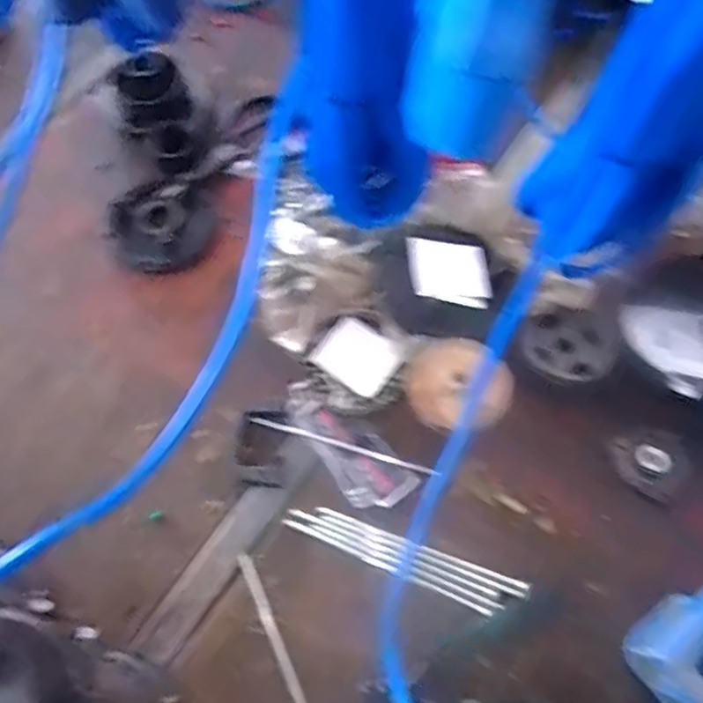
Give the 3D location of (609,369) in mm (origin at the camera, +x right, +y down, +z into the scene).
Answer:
(247, 17, 629)

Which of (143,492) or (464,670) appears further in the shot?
(143,492)

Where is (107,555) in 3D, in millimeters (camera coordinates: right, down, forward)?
(-216, 181, 584)

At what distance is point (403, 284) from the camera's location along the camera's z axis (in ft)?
2.087

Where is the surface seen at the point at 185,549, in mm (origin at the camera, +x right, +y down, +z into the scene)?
(-148, 176, 585)

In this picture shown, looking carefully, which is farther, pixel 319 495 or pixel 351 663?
pixel 319 495

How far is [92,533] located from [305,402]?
0.224 m

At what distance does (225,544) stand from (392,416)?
190 mm

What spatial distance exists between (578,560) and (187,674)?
0.345m

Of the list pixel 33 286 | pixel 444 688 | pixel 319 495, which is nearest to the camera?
pixel 444 688

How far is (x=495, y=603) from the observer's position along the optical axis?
1.795 feet

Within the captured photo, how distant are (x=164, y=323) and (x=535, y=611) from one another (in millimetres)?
441

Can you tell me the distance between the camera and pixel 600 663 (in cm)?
53.9

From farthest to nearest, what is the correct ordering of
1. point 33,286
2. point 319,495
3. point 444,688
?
point 33,286
point 319,495
point 444,688

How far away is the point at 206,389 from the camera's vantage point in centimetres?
35.4

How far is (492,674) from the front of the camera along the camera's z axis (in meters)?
0.539

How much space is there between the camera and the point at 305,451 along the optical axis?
614 millimetres

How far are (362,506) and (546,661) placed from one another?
0.197 m

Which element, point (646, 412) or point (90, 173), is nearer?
point (646, 412)

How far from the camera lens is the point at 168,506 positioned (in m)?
0.602

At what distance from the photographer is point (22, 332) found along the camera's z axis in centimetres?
68.0

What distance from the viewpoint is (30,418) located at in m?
0.628

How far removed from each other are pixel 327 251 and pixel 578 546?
35.5cm
